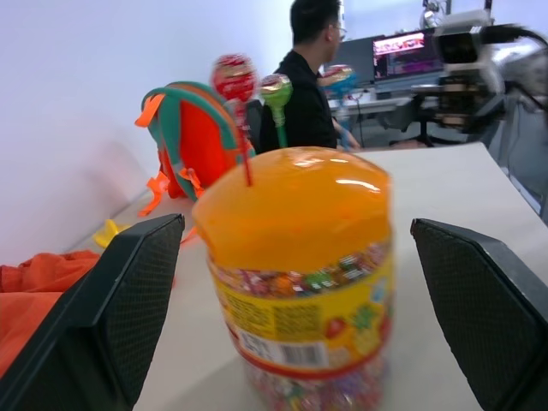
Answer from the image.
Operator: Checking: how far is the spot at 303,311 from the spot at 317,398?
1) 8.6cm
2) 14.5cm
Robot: 1) 8.6cm
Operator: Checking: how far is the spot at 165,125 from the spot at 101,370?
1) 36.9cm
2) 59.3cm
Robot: 2) 59.3cm
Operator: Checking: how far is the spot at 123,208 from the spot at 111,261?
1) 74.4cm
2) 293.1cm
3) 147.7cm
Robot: 1) 74.4cm
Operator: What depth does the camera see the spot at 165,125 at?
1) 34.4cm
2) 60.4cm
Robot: 2) 60.4cm
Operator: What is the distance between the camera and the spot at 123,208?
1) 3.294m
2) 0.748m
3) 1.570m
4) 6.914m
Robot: 2) 0.748m
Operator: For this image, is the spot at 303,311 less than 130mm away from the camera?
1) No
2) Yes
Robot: 1) No
